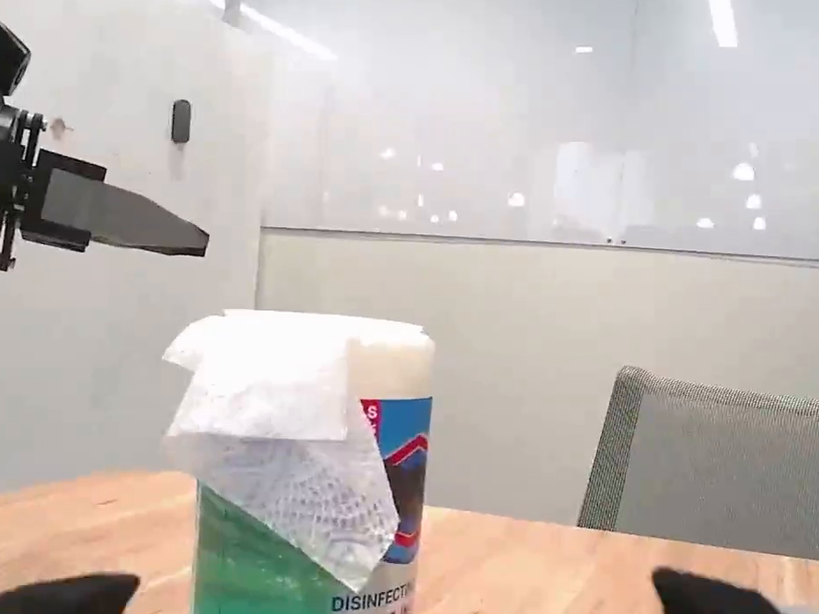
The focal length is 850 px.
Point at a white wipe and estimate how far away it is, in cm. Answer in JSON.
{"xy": [271, 432], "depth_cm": 33.6}
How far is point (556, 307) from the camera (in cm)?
273.5
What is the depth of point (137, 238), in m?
0.414
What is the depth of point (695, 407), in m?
1.136
